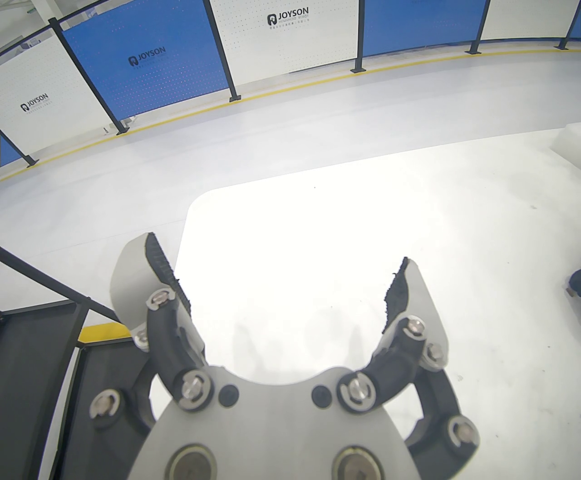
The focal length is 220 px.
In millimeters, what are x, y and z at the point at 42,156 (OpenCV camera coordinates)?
(-3248, -1209, 2730)

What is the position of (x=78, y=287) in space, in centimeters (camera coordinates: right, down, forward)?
(-115.7, 25.2, 120.0)

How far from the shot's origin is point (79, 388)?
0.761 meters

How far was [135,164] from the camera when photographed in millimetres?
2019

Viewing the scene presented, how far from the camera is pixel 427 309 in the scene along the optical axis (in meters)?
0.092

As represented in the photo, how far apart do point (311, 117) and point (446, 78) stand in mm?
1419

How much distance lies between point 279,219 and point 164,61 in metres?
2.837

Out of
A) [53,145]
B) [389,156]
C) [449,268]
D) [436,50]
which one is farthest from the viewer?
[53,145]

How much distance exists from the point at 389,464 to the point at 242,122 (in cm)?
242.4

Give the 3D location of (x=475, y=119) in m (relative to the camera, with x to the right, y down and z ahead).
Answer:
(1.445, -0.912, 1.473)

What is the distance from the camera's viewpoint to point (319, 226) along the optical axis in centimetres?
31.9

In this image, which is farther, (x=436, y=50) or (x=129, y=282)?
(x=436, y=50)

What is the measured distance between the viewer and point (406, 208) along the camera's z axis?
31.5 centimetres

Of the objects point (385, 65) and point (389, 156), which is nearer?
point (389, 156)

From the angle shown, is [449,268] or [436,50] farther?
[436,50]

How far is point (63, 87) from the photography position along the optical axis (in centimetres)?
227.4

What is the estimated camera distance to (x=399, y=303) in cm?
10.1

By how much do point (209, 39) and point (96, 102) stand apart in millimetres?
1626

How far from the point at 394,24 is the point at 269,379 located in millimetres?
3250

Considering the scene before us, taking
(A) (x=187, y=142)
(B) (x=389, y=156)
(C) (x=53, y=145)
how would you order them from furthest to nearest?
(C) (x=53, y=145)
(A) (x=187, y=142)
(B) (x=389, y=156)

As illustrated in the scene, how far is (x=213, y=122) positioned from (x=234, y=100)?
46.2 centimetres

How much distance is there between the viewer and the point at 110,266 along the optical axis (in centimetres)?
125.1

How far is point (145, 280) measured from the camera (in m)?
0.095
